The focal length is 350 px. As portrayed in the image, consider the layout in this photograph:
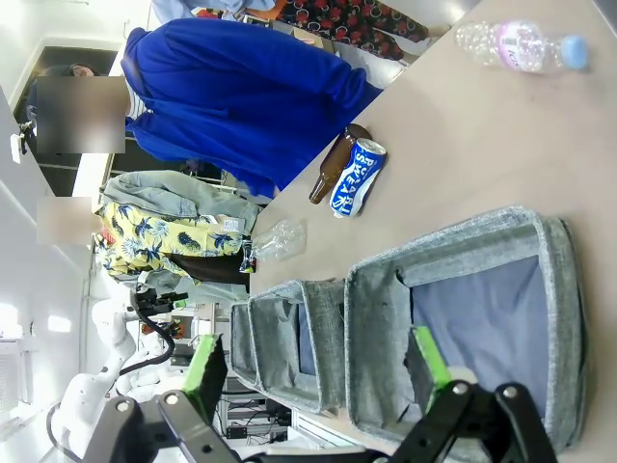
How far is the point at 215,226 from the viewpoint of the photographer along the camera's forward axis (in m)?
1.213

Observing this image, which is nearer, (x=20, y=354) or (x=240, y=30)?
(x=240, y=30)

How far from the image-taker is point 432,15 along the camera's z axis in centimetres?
158.4

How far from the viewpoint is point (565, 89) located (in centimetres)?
26.1

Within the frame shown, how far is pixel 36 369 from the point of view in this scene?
2.478 m

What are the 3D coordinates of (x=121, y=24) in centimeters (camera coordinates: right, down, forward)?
(-215.6, -246.4, 306.8)

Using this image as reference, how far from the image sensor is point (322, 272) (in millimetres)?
717

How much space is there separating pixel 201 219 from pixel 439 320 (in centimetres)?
99.4

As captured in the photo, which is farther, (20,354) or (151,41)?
(20,354)

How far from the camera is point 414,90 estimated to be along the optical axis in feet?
1.609

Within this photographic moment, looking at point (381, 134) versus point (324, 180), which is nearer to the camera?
point (381, 134)

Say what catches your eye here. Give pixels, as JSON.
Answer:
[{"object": "Can basket", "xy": [453, 249]}]

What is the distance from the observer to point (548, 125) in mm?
285

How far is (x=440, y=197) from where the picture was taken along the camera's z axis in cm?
43.2

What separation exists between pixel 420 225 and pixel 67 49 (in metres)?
4.703

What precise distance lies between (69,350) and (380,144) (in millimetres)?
4615

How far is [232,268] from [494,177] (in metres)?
1.129

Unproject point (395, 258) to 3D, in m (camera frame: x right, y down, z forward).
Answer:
(0.103, 0.024, 0.403)
